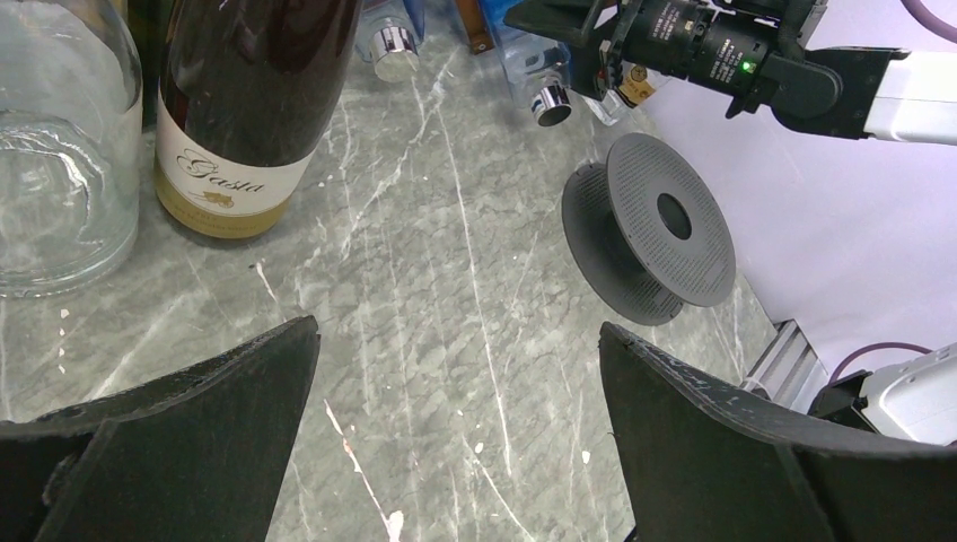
> Would nudging the camera rightward bring the bottle at (257,53) closer to the middle of the view?
A) no B) yes
A
> Treating the picture as a map oriented with south at the top, which is further south: the grey spool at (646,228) or the bottle at (257,53)?
A) the grey spool B) the bottle
B
> If the image's left-right axis were kept as is, which side of the grey spool would the bottle at (257,53) be on: right or left?
A) left B) right
A
> If a sensor reports each object's distance from the lens in meters, which reading would be higher, the bottle at (257,53) or the grey spool?
A) the bottle B) the grey spool
B
> If the two objects were slid sideways until they lined up along the camera's line of sight, which would block the other from view, the bottle at (257,53) or the grey spool?
A) the grey spool B) the bottle
B
